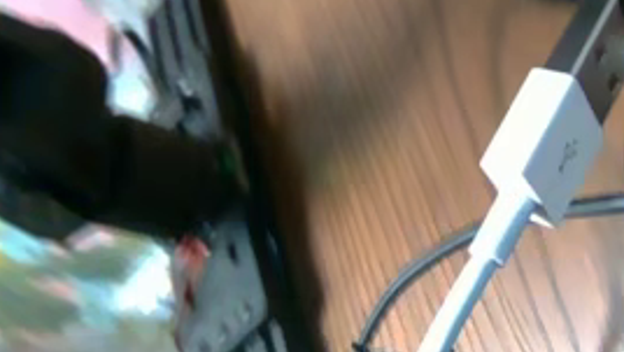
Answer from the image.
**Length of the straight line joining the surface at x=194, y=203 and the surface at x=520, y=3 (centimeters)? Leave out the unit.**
19.7

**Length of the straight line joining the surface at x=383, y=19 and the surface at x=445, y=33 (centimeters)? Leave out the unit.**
5.0

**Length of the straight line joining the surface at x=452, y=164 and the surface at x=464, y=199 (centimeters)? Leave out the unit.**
1.9

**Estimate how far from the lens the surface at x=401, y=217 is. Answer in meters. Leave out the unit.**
0.351

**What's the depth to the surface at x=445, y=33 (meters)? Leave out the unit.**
0.359

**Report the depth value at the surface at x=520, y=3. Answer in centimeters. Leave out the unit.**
32.8

